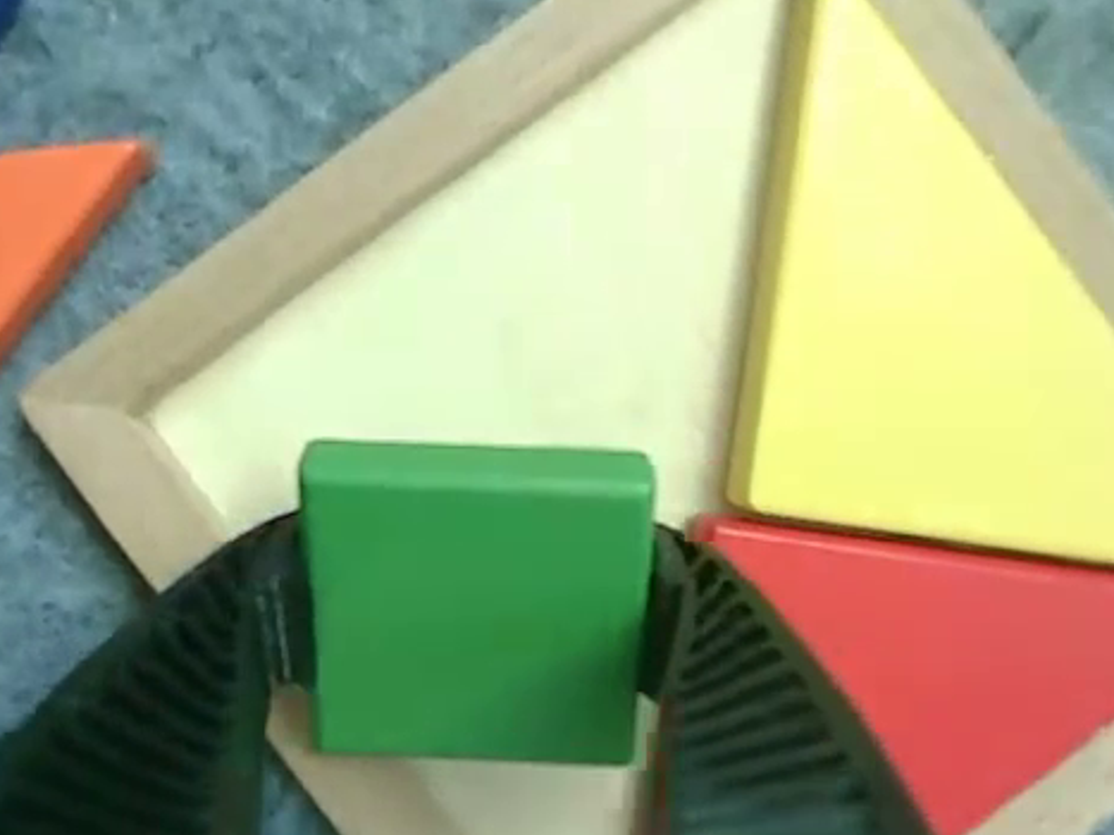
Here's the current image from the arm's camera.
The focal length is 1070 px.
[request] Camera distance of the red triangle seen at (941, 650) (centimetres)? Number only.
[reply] 12.9
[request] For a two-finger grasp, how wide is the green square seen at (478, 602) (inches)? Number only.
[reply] 1.4
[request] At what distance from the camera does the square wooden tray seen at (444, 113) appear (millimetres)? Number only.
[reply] 131
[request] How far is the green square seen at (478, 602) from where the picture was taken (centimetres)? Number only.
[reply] 11.3
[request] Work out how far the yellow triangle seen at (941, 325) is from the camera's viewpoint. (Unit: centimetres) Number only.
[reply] 13.0
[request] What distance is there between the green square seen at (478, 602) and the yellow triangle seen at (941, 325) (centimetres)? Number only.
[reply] 6.6
